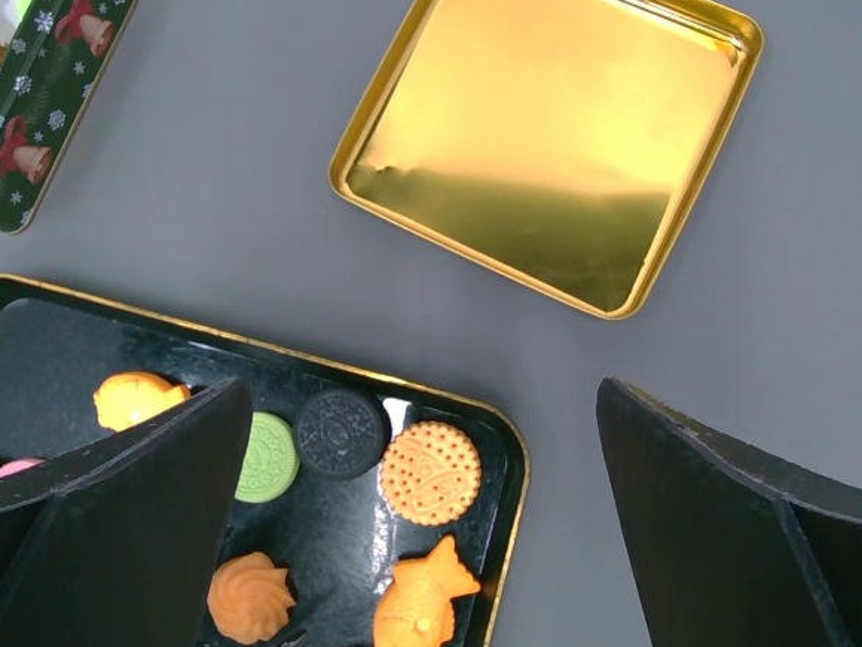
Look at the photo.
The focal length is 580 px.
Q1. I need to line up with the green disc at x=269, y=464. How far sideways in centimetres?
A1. left 7.8

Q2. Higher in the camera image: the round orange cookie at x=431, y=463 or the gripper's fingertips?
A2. the gripper's fingertips

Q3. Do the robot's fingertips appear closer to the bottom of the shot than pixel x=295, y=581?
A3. no

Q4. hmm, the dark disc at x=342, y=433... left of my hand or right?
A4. left

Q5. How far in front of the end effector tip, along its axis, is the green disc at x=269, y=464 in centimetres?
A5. 4.6

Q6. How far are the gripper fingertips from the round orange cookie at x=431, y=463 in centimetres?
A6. 13.6

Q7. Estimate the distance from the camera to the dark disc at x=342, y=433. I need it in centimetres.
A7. 28.0

